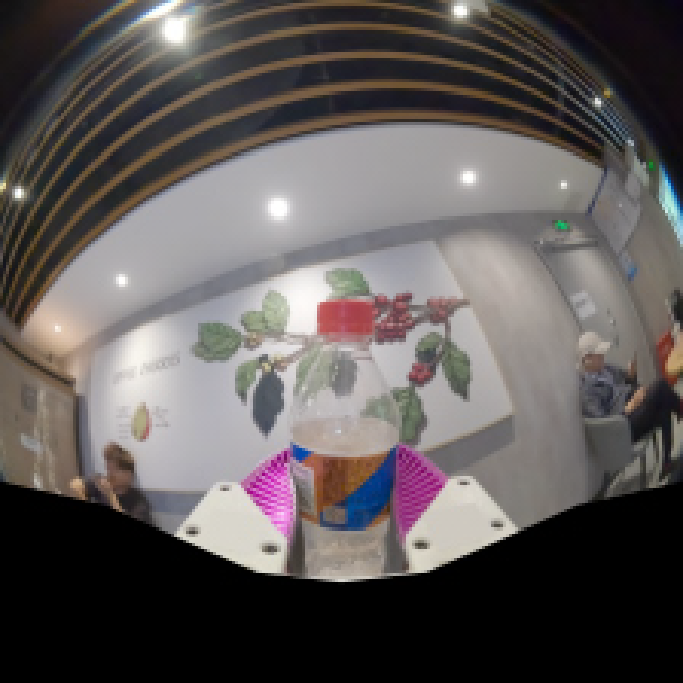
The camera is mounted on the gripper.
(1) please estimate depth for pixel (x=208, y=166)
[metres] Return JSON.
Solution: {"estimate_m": 1.04}
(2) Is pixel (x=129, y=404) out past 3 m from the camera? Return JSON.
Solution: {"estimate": false}
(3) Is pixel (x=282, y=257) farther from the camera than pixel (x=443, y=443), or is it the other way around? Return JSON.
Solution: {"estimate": "pixel (x=282, y=257)"}
